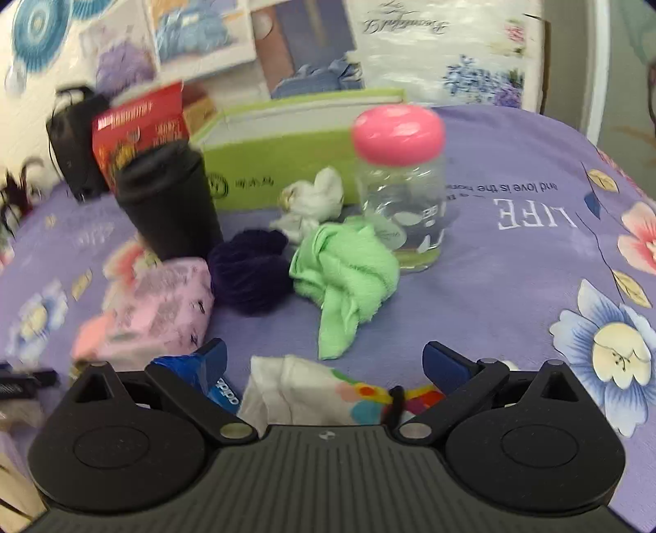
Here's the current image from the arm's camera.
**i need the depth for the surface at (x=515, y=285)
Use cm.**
21.4

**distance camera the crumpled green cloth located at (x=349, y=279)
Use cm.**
19.7

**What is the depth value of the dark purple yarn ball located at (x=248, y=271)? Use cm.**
20.9

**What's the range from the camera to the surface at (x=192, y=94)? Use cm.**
48.1

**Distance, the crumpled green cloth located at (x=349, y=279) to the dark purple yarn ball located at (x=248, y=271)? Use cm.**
7.0

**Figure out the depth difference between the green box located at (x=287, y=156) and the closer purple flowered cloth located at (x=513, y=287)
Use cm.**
8.0

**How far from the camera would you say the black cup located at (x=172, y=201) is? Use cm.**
21.3

